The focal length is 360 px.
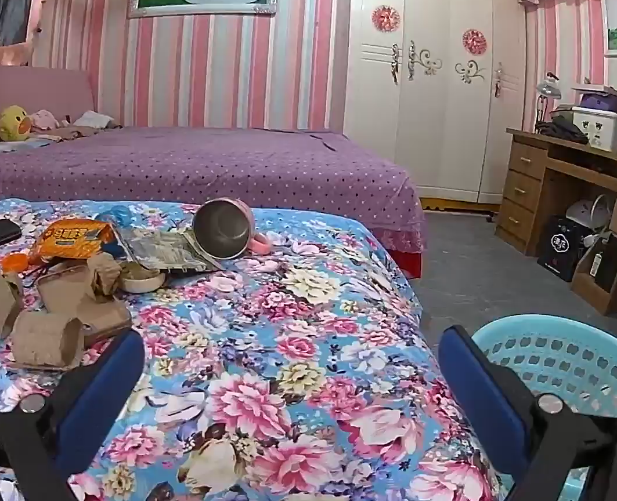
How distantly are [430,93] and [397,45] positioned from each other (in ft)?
1.436

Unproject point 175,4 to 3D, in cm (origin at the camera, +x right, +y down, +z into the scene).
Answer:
(-113.8, -211.6, 239.4)

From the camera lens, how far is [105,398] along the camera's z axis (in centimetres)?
7.8

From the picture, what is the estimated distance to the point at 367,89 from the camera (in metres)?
2.320

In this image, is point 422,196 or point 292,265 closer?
point 292,265

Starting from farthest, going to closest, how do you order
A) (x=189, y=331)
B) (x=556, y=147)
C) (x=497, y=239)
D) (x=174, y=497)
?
(x=497, y=239)
(x=556, y=147)
(x=189, y=331)
(x=174, y=497)

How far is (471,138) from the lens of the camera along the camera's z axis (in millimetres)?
2519

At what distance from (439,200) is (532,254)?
948 millimetres

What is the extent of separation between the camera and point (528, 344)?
34.9cm

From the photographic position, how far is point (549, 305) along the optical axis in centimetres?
136.6

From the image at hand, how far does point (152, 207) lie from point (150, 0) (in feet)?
9.760

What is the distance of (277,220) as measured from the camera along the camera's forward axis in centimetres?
56.8

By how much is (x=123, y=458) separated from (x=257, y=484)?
8.5 centimetres

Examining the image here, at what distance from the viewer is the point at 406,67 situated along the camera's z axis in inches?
89.86

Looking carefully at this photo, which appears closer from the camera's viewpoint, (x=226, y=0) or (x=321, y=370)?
(x=321, y=370)

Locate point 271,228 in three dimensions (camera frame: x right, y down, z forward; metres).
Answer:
(-0.055, -0.033, 0.539)

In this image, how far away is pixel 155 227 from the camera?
0.512 meters
